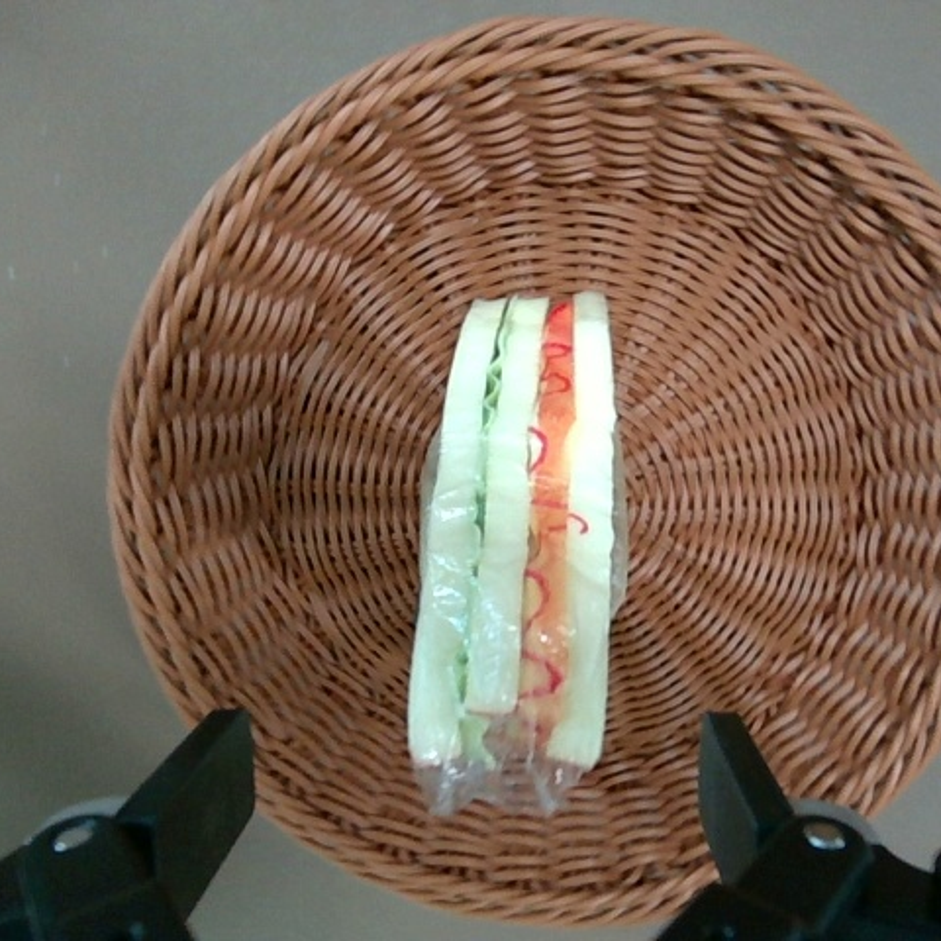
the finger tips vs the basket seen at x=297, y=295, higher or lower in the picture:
lower
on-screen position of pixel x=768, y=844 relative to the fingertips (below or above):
below
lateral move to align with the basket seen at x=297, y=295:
left 70 millimetres
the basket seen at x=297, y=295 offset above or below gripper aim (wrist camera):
up 98 millimetres
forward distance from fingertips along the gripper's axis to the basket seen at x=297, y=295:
114 millimetres
